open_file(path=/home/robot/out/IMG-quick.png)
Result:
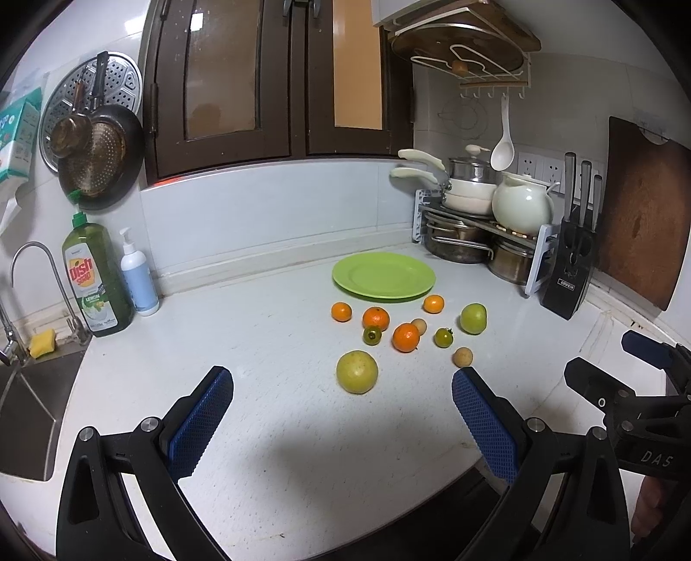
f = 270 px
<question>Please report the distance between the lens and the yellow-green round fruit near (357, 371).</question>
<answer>Roughly 29.1 centimetres.</answer>
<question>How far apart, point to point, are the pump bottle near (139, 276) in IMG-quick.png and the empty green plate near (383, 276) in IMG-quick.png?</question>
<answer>Roughly 52.0 centimetres.</answer>
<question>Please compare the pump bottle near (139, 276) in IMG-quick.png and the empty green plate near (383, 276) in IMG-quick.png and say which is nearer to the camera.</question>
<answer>The pump bottle.</answer>
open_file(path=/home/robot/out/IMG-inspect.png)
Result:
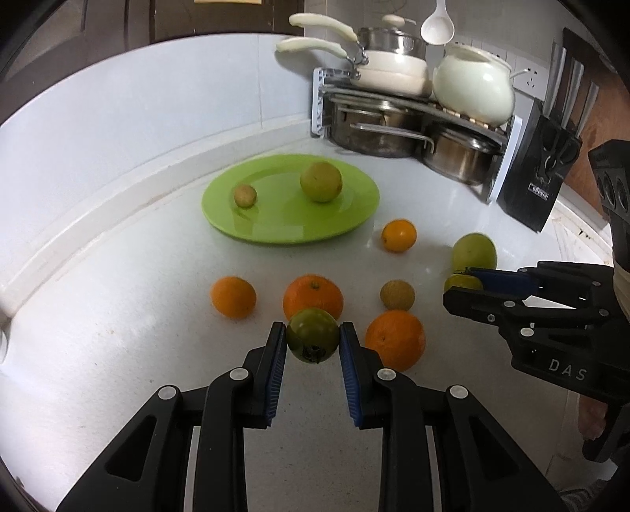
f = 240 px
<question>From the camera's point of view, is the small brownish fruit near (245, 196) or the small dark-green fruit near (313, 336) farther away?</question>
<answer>The small brownish fruit.</answer>
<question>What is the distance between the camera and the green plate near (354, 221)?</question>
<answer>Roughly 24.2 centimetres.</answer>
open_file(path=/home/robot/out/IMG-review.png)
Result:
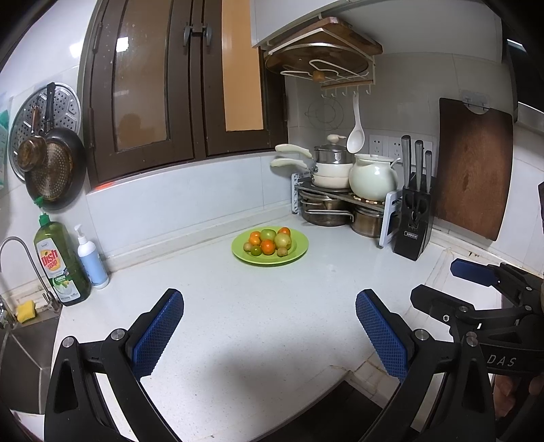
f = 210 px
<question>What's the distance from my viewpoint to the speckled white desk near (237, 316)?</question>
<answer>Roughly 37.6 centimetres.</answer>
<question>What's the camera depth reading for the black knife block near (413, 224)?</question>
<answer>Roughly 47.4 centimetres.</answer>
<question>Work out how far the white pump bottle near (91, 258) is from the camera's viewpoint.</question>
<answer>Roughly 39.5 centimetres.</answer>
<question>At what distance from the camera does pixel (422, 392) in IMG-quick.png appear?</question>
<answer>Roughly 30.4 centimetres.</answer>
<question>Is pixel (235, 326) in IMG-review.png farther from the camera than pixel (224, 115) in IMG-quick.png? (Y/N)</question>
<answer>N.</answer>
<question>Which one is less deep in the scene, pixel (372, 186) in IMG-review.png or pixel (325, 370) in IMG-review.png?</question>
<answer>Pixel (325, 370) in IMG-review.png.</answer>
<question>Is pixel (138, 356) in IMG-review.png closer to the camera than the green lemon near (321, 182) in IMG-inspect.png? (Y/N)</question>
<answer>Y.</answer>
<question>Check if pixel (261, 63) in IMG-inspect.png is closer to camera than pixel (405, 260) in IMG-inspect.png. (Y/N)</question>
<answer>N.</answer>
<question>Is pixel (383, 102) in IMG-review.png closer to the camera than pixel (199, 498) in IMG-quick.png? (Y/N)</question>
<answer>N.</answer>
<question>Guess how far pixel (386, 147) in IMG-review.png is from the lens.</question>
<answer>Roughly 63.0 centimetres.</answer>
